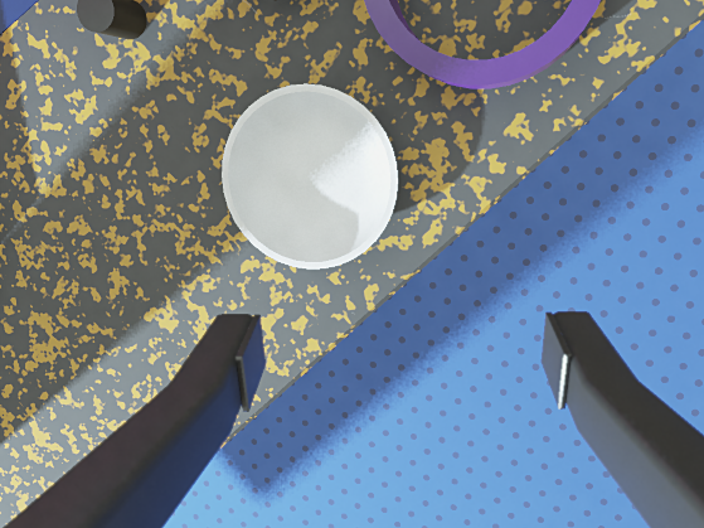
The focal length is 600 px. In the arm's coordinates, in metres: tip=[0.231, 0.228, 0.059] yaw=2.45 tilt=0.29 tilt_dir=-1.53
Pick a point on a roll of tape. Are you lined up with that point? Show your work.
Roll of tape: at (489, 72)
Where the gripper would land: (465, 228)
Offset right in the picture ≈ 0.010 m
Offset up in the picture ≈ 0.066 m
Picture right, in the arm's axes = (cos(yaw), sin(yaw)) = (cos(2.45), sin(2.45)) = (-0.770, 0.638)
Picture up, in the arm's axes = (-sin(yaw), cos(yaw)) = (-0.638, -0.770)
Move = offset right × picture right + offset up × picture up = 0.010 × (-0.770, 0.638) + 0.066 × (-0.638, -0.770) = (-0.050, -0.044) m
Goal = tip + move = (0.231, 0.228) + (-0.050, -0.044) = (0.181, 0.184) m
Distance to move = √((-0.050)² + (-0.044)²) = 0.067 m
Lined up (within 0.02 m)? 0.067 ≥ 0.02, so no
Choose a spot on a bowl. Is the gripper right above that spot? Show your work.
Bowl: at (309, 177)
Where the gripper would land: (465, 228)
Offset right in the picture ≈ -0.070 m
Offset up in the picture ≈ 0.024 m
Picture right, in the arm's axes = (cos(yaw), sin(yaw)) = (cos(2.45), sin(2.45)) = (-0.770, 0.638)
Picture up, in the arm's axes = (-sin(yaw), cos(yaw)) = (-0.638, -0.770)
Move = offset right × picture right + offset up × picture up = -0.070 × (-0.770, 0.638) + 0.024 × (-0.638, -0.770) = (0.039, -0.063) m
Goal = tip + move = (0.231, 0.228) + (0.039, -0.063) = (0.270, 0.165) m
Distance to move = √(0.039² + (-0.063)²) = 0.074 m
Lined up (within 0.02 m)? 0.074 ≥ 0.02, so no
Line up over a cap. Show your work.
Cap: at (111, 14)
Where the gripper would land: (465, 228)
Offset right in the picture ≈ -0.150 m
Offset up in the picture ≈ 0.094 m
Picture right, in the arm's axes = (cos(yaw), sin(yaw)) = (cos(2.45), sin(2.45)) = (-0.770, 0.638)
Picture up, in the arm's axes = (-sin(yaw), cos(yaw)) = (-0.638, -0.770)
Move = offset right × picture right + offset up × picture up = -0.150 × (-0.770, 0.638) + 0.094 × (-0.638, -0.770) = (0.056, -0.168) m
Goal = tip + move = (0.231, 0.228) + (0.056, -0.168) = (0.287, 0.060) m
Distance to move = √(0.056² + (-0.168)²) = 0.177 m
Lined up already (within 0.02 m)? 0.177 ≥ 0.02, so no
